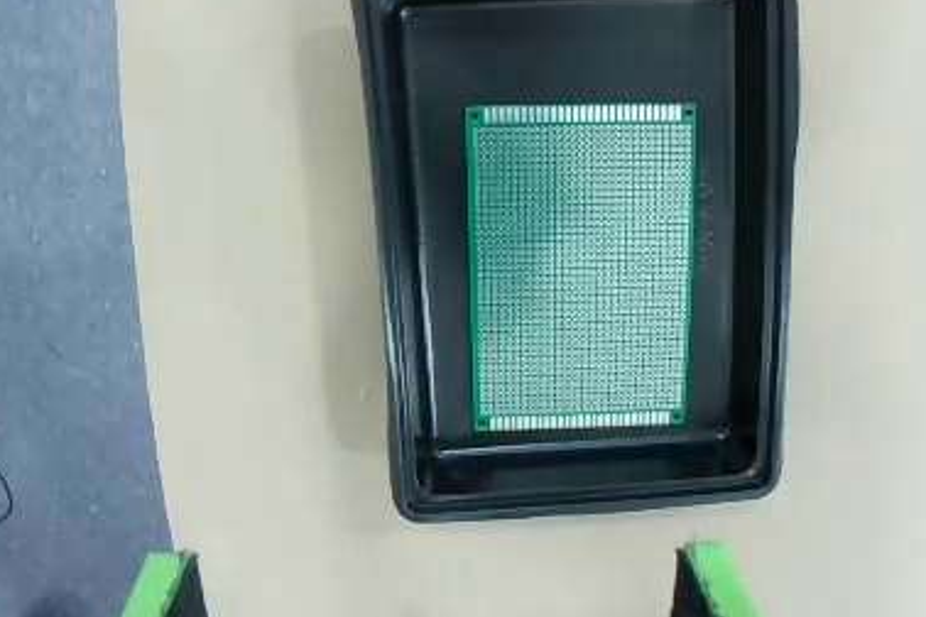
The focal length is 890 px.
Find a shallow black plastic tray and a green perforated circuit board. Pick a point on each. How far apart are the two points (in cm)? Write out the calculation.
Shallow black plastic tray: pixel (665, 25), depth ≈ 28.3 cm
Green perforated circuit board: pixel (576, 187), depth ≈ 30.1 cm
Offset in the image plane ≈ 6.1 cm
Depth offset = 30.1 - 28.3 = 1.8 cm
Distance = √(offset in the image plane² + depth offset²) = √(6.1² + 1.8²) = 6.4 cm
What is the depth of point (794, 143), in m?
0.267
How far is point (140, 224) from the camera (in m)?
0.311
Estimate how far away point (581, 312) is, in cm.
31.4
